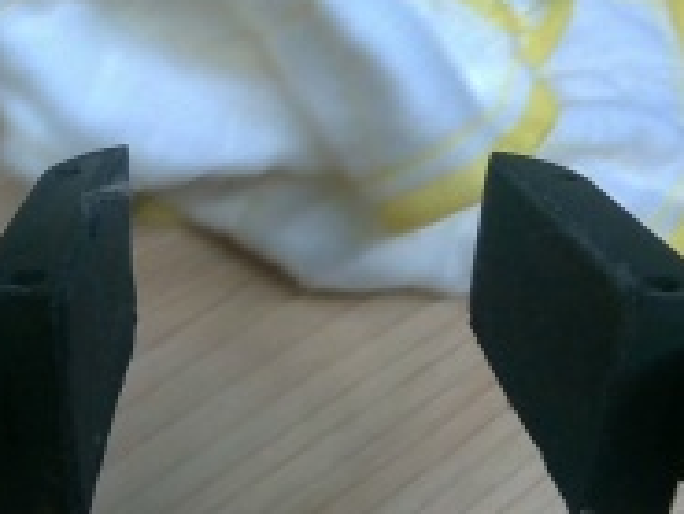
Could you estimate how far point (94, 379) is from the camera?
8.1 centimetres

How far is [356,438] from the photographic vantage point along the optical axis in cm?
17.3

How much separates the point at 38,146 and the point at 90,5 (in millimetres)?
29

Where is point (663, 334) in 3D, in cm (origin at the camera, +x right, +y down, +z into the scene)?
(2.9, 0.7, 7.8)

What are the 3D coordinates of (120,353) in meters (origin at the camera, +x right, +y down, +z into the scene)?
(-0.026, 0.011, 0.092)

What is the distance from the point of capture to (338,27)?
0.463 ft

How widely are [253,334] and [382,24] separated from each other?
0.074 meters

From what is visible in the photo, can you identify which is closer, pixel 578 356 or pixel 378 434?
pixel 578 356

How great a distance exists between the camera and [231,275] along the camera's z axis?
18.4 cm

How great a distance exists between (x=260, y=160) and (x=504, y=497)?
0.085 metres

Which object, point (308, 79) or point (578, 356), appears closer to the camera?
point (578, 356)

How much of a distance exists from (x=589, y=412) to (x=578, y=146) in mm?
134

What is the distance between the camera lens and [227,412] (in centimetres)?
16.9

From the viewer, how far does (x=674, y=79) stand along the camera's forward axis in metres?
0.240

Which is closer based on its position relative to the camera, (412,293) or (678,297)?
(678,297)

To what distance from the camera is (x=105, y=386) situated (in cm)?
8.6

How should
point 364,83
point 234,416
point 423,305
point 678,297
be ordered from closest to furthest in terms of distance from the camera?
point 678,297, point 364,83, point 234,416, point 423,305

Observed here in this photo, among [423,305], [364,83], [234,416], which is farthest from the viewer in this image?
[423,305]

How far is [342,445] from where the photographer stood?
0.171 m

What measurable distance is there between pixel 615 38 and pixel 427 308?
10.9 centimetres

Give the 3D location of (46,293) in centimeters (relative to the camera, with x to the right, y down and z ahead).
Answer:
(-2.7, 0.3, 7.0)

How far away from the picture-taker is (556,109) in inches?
7.87
